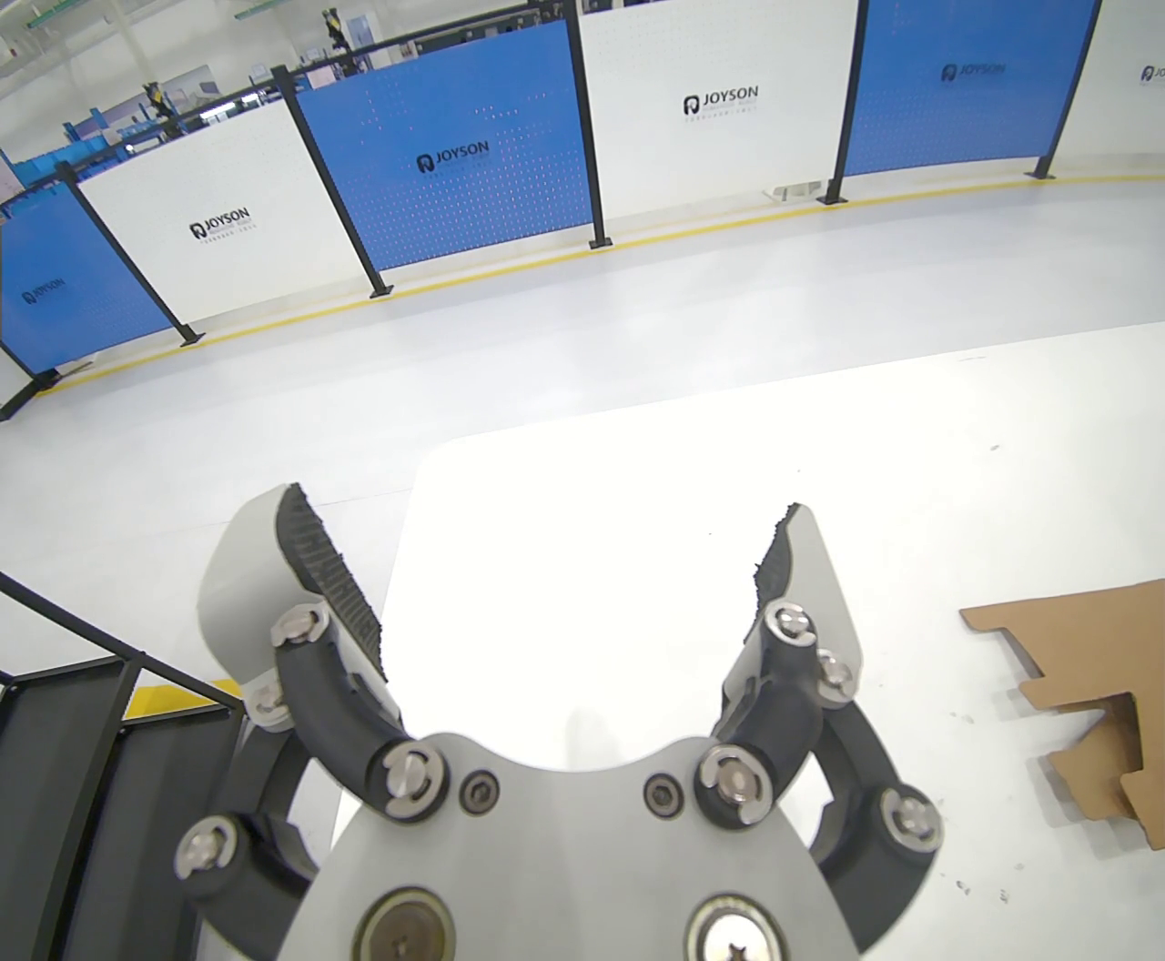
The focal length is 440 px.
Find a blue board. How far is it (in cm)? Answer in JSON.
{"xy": [459, 148], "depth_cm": 224.6}
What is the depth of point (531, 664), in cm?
32.2
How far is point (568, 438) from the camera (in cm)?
47.9
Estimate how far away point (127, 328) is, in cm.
284.5
